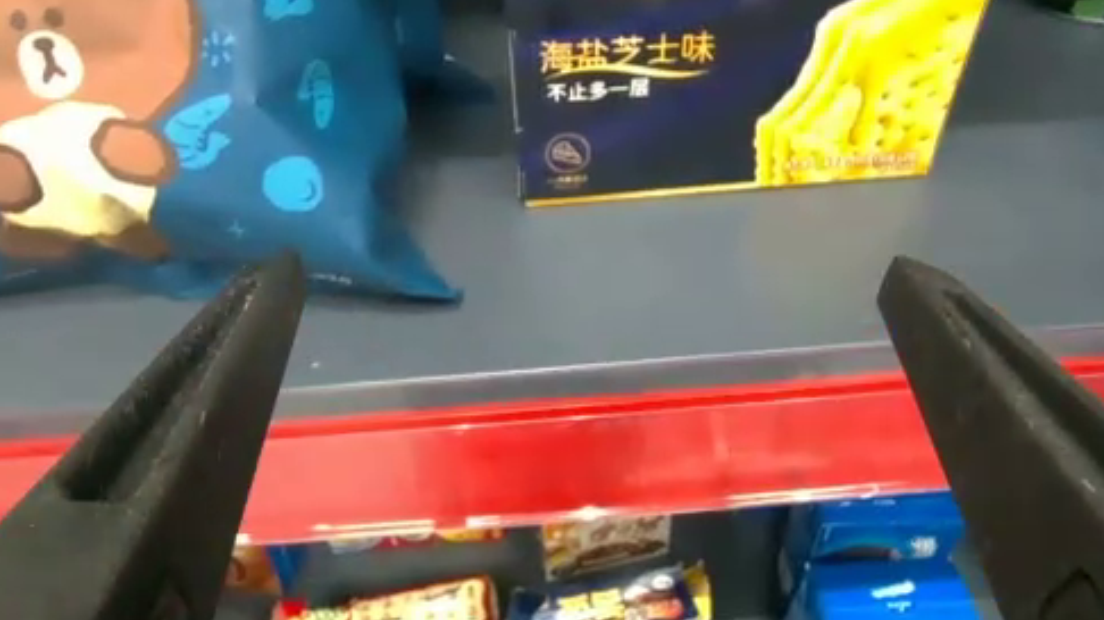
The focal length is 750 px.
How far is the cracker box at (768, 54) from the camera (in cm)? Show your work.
True size ≈ 16.5 cm
Endpoints: (509, 54), (971, 54)
Size in pixels = 971 - 509 = 462 px
Distance from the camera = focal length · true size / size in pixels = 750 · 16.5 / 462 = 26.8 cm
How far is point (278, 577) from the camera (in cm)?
58.2
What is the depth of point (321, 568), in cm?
59.8
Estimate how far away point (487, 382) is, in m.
0.236
